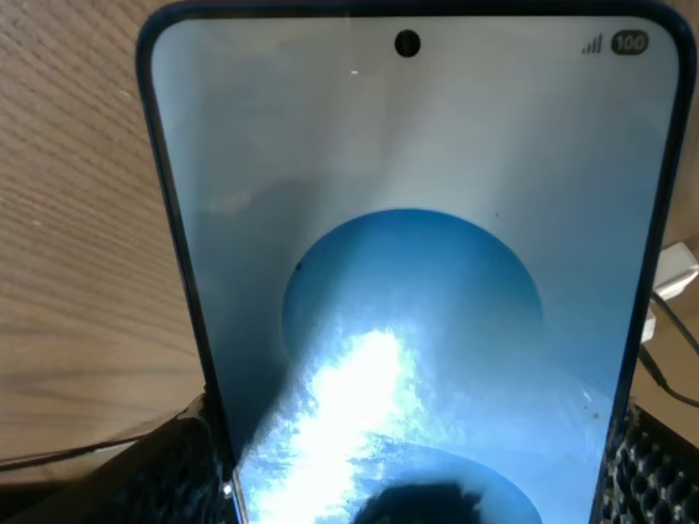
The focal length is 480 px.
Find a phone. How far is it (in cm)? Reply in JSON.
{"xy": [415, 152], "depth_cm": 7.0}
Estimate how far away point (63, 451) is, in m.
0.307
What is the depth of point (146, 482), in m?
0.071
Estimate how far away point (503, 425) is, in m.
0.089
